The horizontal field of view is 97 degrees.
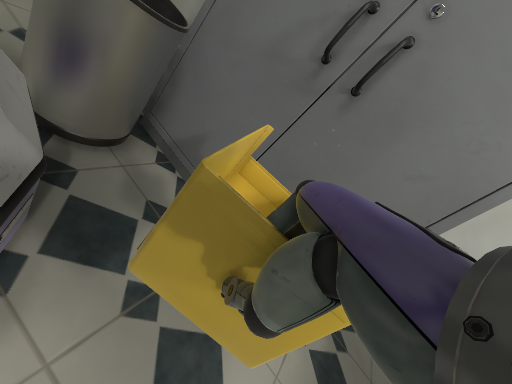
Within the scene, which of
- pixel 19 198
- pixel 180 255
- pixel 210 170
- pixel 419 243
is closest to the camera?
pixel 419 243

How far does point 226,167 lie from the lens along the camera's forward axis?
0.265 metres

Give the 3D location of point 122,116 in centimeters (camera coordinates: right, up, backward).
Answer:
(-32.1, 18.1, -54.9)

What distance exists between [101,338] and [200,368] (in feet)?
0.603

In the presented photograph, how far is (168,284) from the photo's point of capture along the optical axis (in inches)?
7.21

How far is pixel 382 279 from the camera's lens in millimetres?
58

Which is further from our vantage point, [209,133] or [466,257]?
[209,133]

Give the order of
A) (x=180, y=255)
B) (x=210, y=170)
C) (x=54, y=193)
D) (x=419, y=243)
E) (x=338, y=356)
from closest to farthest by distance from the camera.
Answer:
(x=419, y=243)
(x=210, y=170)
(x=180, y=255)
(x=54, y=193)
(x=338, y=356)

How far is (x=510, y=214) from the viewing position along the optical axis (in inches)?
29.56

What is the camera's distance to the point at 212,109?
2.021ft

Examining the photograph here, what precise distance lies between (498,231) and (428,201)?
23.08 inches

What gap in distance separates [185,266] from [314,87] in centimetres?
46.8

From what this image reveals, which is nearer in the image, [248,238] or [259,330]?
[259,330]

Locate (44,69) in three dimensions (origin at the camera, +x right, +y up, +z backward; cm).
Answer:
(-40.8, 23.6, -44.1)

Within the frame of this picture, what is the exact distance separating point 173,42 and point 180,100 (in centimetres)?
18.4

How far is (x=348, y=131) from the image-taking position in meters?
0.488

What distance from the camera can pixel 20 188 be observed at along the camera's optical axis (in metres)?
0.252

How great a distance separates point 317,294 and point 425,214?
0.499 metres

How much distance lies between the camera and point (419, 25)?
404 mm

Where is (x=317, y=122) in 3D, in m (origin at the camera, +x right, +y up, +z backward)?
(0.137, 0.155, -0.510)

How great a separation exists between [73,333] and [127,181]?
33.7 cm

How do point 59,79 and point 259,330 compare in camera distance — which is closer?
point 259,330

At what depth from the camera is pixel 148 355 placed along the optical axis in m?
0.385
